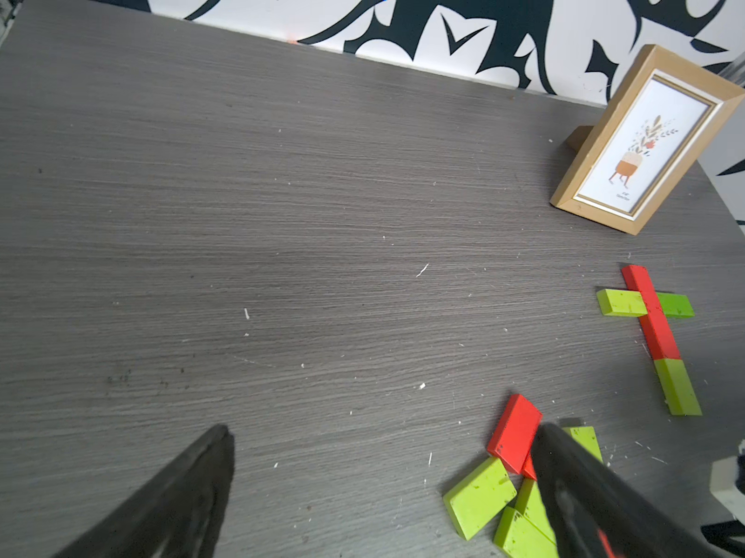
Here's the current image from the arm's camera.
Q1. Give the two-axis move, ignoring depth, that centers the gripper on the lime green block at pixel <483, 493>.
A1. Just 8.9 cm to the right and 19.0 cm down.

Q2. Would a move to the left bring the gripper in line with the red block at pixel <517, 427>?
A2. nope

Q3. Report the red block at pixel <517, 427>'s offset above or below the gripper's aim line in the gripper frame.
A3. The TCP, moving up or down in the gripper's own frame to center on the red block at pixel <517, 427>, needs to go 17.1 cm down.

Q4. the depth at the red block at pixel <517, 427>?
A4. The depth is 29.5 cm.

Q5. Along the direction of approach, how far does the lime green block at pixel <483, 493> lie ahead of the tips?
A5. 9.2 cm along the approach axis.

